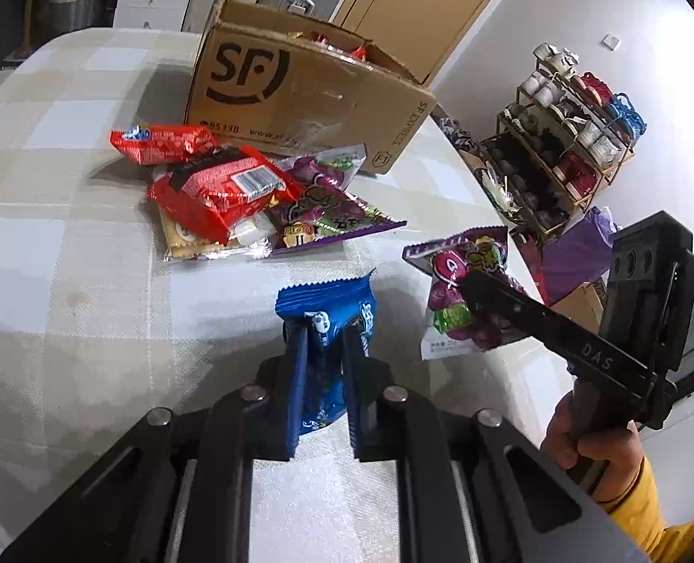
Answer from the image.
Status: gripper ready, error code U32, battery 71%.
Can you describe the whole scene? A table with a pale checked cloth holds several shiny snack packets in red, purple and blue, with an open SF Express cardboard box behind them. Black gripper jaws reach in from the bottom, and a hand on the right holds another black device marked DAS. In the background, a rack full of shoes stands against a white wall.
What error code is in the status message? The error code is U32.
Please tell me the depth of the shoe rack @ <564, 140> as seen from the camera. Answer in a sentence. The scene depth at the shoe rack @ <564, 140> is 1.457 m.
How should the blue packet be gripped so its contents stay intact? Gently, without squeezing hard
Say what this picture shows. A black gripper is at a blue snack packet on a checked tablecloth, while a hand in a yellow sleeve holds another black gripping tool next to a purple packet.
